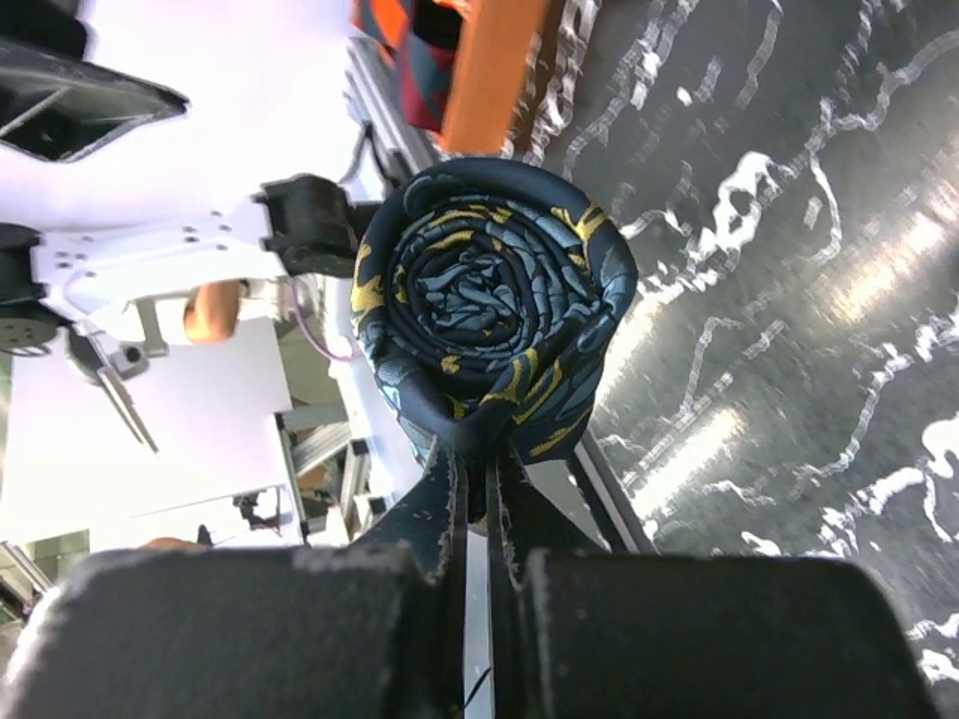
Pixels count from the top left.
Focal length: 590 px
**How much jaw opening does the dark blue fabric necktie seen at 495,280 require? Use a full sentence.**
From the image, the width of the dark blue fabric necktie seen at 495,280 is estimated at 0.062 metres.

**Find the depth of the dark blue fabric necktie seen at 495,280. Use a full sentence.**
The depth of the dark blue fabric necktie seen at 495,280 is 0.141 metres.

